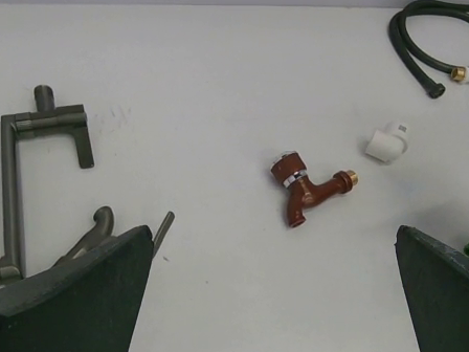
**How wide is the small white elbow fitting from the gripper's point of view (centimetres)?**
~4.7cm

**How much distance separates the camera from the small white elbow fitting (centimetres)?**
~52.7cm

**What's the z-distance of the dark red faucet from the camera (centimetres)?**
~46.7cm

